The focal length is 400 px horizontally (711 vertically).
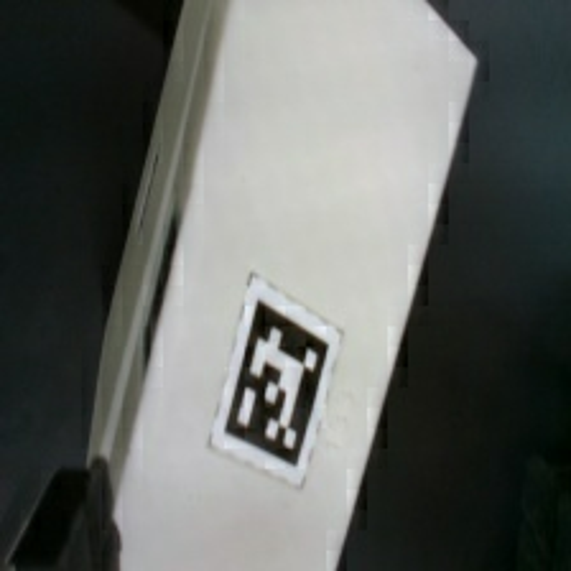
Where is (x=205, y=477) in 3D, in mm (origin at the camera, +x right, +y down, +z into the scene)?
(-19, 25, 91)

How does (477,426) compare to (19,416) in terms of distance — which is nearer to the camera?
(19,416)

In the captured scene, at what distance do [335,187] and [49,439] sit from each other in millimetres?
229

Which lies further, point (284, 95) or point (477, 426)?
point (477, 426)

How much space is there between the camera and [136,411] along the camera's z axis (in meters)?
0.087

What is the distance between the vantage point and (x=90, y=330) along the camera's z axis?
0.802ft

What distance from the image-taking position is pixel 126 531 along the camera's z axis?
87 mm

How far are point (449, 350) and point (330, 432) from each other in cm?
26.7

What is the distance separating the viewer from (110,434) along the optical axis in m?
0.115

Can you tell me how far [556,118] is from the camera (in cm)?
34.5

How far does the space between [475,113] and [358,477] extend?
0.267m

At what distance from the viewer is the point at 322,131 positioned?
0.287 ft

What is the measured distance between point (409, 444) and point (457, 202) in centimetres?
11.7

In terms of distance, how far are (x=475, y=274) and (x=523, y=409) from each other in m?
0.103

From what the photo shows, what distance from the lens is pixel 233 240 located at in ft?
0.279

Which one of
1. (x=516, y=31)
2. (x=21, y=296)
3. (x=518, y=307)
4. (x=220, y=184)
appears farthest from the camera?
(x=518, y=307)

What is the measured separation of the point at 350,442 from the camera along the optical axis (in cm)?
10.2

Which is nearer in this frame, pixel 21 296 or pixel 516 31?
pixel 21 296

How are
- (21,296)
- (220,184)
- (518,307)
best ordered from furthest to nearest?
(518,307), (21,296), (220,184)

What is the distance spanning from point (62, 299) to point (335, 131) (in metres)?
0.208

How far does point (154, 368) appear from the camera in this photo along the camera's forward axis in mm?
84

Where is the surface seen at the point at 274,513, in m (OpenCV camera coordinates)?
(-0.004, 0.032, 0.099)

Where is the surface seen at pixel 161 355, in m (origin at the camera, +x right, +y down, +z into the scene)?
(-0.027, 0.009, 0.084)
